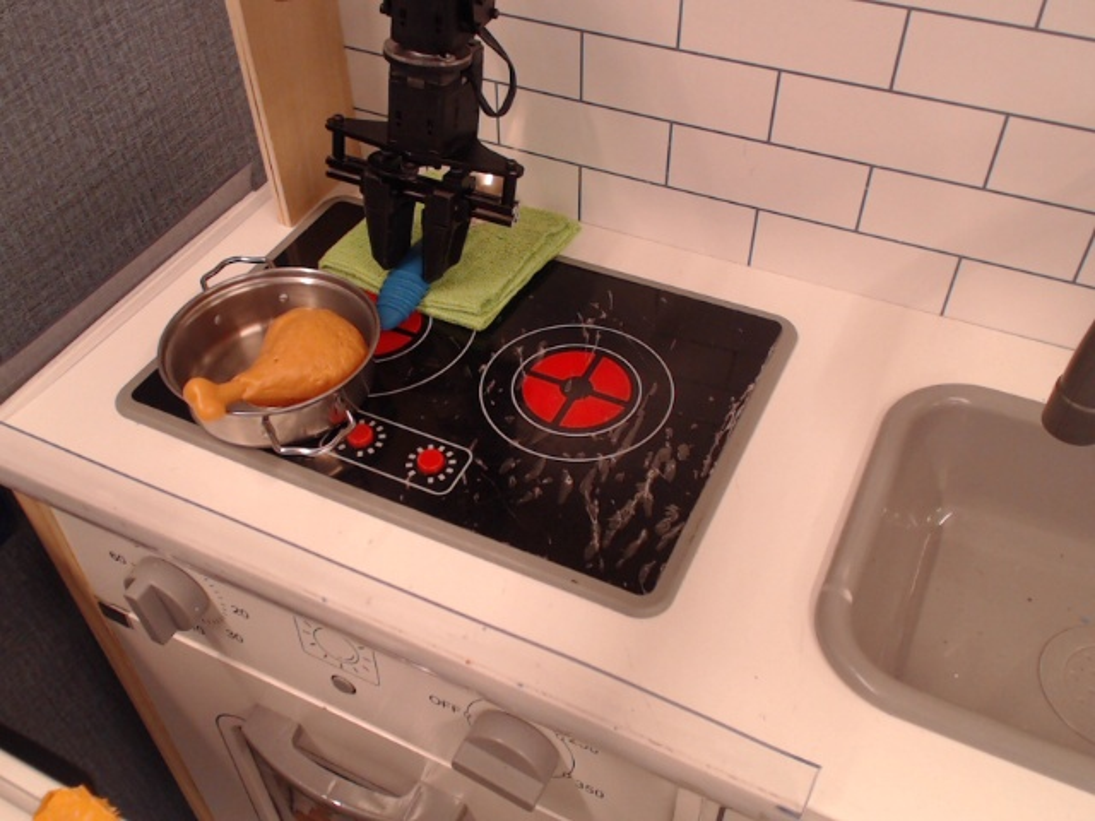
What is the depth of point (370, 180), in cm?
50.0
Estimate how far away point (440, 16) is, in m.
0.450
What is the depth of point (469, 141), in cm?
50.5
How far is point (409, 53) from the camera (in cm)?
46.0
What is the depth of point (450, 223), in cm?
49.7
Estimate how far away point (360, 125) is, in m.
0.505
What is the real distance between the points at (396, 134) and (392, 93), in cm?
1.9
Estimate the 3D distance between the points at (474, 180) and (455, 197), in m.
0.022
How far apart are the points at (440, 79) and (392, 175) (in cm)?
6.0
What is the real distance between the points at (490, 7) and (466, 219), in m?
0.101
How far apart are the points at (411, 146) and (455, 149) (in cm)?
2.2
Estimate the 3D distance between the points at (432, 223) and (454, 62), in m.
0.077
